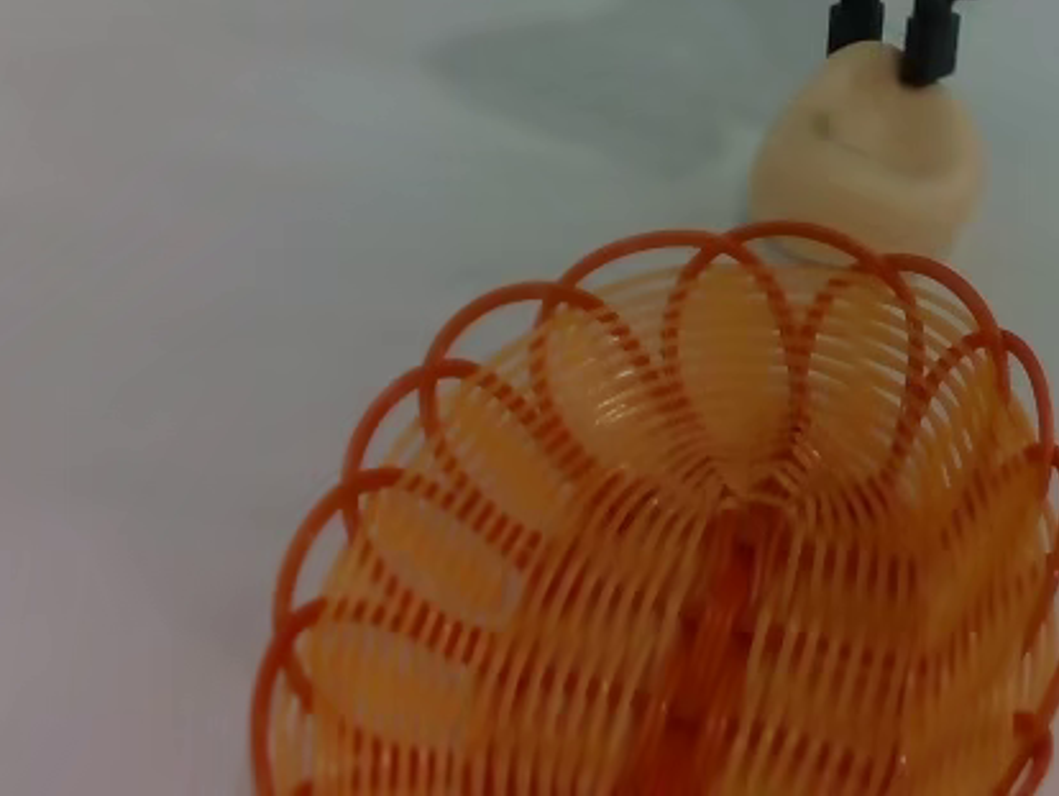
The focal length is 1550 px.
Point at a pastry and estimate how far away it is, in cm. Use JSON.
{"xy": [873, 159], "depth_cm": 41.0}
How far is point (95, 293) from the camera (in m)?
0.42
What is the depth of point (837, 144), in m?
0.41
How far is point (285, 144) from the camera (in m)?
0.47
